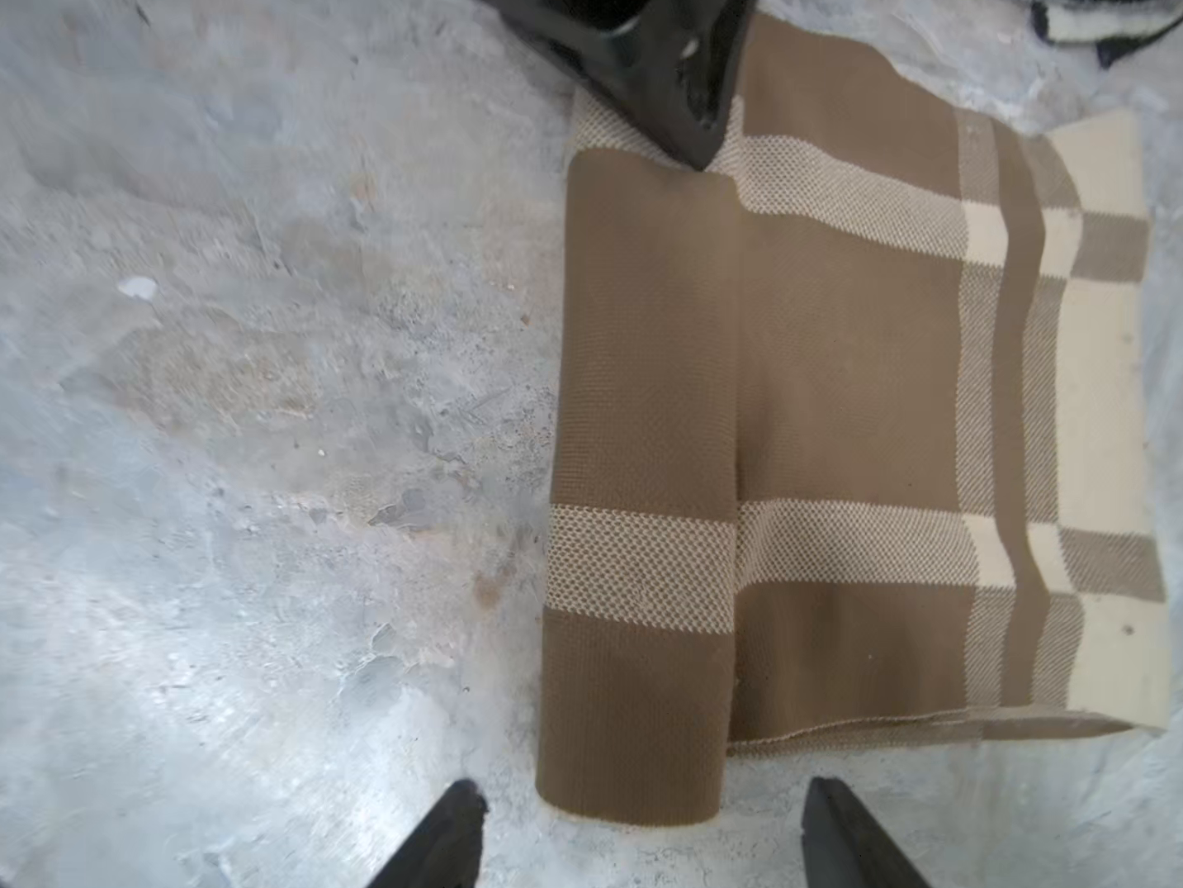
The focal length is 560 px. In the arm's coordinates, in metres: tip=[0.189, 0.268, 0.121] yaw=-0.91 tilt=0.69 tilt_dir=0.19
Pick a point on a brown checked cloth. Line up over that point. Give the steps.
Brown checked cloth: at (857, 551)
Where the gripper would land: (550, 690)
Offset right in the image ≈ 0.133 m
Offset up in the image ≈ 0.044 m
Image right, in the arm's axes = (cos(yaw), sin(yaw)) = (cos(-0.91), sin(-0.91)) = (0.614, -0.790)
Image up, in the arm's axes = (-sin(yaw), cos(yaw)) = (0.790, 0.614)
Move = offset right × image right + offset up × image up = 0.133 × (0.614, -0.790) + 0.044 × (0.790, 0.614) = (0.116, -0.078) m
Target = tip + move = (0.189, 0.268) + (0.116, -0.078) = (0.305, 0.190) m
Distance to move = √(0.116² + (-0.078)²) = 0.140 m
Lined up before the move (within 0.02 m)? 0.140 ≥ 0.02, so no
